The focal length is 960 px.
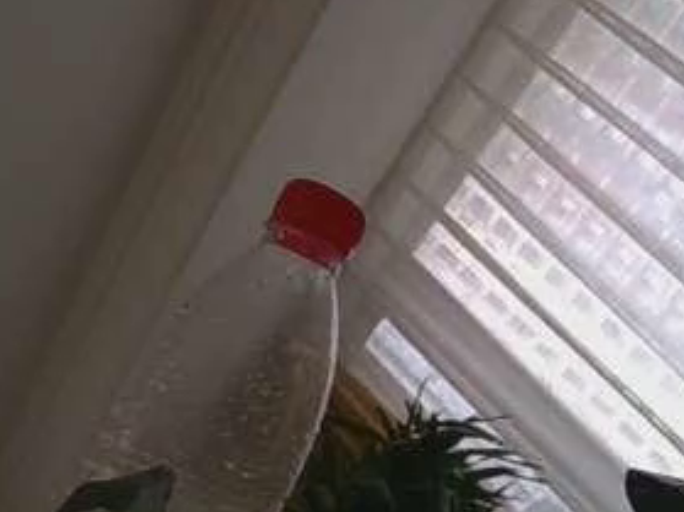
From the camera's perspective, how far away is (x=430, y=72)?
2685 millimetres

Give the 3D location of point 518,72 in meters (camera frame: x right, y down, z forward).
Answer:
(0.514, -0.534, 2.785)

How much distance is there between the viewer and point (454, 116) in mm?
2925

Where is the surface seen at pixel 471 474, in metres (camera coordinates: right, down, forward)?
(0.321, 0.537, 2.351)

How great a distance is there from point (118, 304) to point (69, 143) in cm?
54.4

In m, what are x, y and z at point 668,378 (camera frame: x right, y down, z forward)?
(0.881, 0.331, 2.571)

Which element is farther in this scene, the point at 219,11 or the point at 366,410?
the point at 366,410

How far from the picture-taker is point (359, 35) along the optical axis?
7.438 feet

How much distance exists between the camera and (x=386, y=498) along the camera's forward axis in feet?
6.836

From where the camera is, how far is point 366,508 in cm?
213.6

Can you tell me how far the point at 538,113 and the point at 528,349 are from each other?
2.261ft

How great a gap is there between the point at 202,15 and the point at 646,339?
143.9cm

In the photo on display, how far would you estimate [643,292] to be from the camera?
2.599m

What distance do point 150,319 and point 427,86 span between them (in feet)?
3.318

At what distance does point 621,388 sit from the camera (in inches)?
104.19

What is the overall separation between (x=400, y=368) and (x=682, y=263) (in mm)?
1007

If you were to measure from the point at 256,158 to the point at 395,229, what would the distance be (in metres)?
0.880

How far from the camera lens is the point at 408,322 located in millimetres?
3105

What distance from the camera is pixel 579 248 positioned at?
270.3 centimetres
